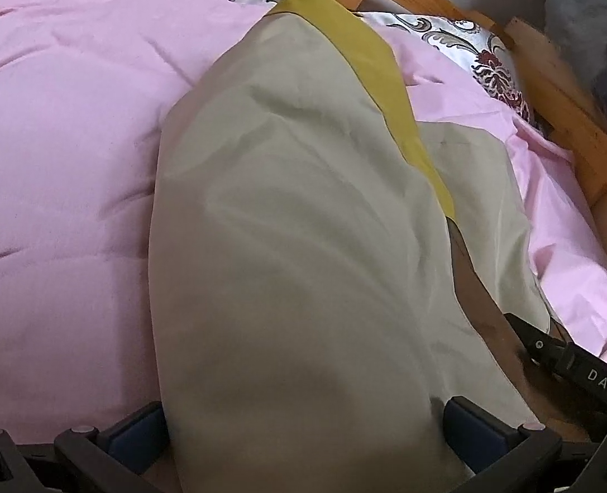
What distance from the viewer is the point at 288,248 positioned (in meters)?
0.138

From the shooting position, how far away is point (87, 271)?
164 millimetres

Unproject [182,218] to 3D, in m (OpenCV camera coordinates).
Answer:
(-0.042, -0.010, 0.144)

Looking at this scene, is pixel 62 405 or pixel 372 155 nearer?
pixel 62 405

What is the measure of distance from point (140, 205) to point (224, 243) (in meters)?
0.096

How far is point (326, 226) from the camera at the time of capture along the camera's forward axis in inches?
5.78

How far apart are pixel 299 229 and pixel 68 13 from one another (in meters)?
0.299

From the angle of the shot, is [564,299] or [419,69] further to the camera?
[419,69]

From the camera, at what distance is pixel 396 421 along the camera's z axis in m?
0.116

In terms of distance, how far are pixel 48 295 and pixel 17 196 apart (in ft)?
0.211

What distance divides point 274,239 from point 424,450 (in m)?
0.083

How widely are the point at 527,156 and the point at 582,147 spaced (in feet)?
0.463

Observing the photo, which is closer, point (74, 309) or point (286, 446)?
point (286, 446)

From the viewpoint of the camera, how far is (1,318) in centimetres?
12.8

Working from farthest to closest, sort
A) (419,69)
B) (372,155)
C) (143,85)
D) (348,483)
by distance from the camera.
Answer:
(419,69) → (143,85) → (372,155) → (348,483)

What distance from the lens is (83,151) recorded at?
8.35 inches

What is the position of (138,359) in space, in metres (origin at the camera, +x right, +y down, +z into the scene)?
(-0.064, 0.042, 0.149)

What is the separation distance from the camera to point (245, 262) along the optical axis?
0.133 m

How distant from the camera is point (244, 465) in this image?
109 millimetres

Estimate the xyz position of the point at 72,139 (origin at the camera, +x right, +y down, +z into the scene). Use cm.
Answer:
(-13.2, -6.6, 21.2)

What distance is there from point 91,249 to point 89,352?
0.053 m

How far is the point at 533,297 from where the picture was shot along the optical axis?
26.4 centimetres

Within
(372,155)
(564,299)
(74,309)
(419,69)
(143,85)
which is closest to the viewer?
(74,309)
